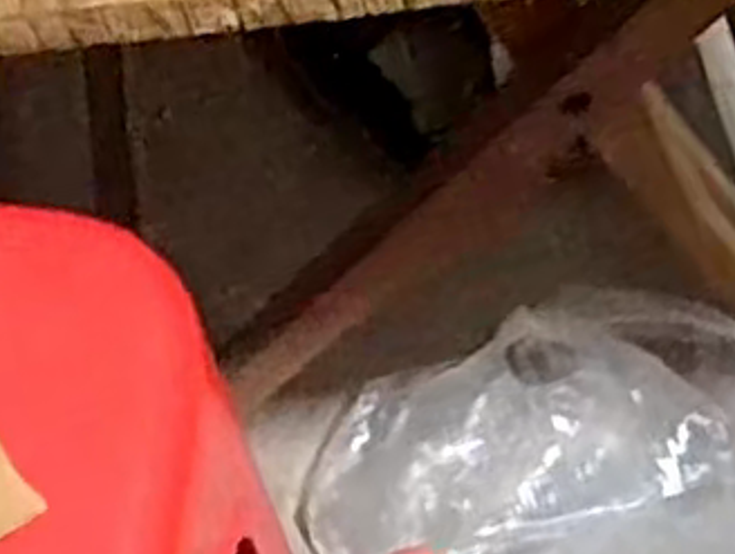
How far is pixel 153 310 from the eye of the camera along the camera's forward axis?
400 millimetres

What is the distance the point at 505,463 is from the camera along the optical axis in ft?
2.719

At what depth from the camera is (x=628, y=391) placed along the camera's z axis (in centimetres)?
85.2

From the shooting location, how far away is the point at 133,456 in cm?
37.9

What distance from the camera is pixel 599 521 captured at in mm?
800

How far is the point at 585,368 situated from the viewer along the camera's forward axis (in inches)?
33.75

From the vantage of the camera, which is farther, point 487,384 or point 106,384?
point 487,384

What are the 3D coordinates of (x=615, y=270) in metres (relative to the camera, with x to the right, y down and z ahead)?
(0.151, -0.004, 0.896)

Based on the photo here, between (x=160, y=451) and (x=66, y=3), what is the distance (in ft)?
0.412

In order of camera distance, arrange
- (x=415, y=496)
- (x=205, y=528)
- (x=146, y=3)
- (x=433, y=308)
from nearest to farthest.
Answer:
(x=146, y=3)
(x=205, y=528)
(x=415, y=496)
(x=433, y=308)

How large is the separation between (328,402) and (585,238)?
191 mm

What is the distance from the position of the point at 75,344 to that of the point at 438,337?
55.5cm

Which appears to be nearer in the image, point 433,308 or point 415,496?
point 415,496

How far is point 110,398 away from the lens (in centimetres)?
39.0

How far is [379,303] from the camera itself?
0.937m

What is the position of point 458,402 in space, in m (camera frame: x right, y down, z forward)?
(0.052, 0.073, 0.840)

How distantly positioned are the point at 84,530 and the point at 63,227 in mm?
94

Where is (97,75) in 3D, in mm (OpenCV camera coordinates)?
(-182, -137, 948)

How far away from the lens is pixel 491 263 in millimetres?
920

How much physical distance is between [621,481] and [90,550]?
539mm

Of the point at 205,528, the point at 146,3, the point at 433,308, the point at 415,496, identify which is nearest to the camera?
the point at 146,3

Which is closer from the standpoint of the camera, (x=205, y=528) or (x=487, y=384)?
(x=205, y=528)

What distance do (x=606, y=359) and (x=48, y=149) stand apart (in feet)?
1.286
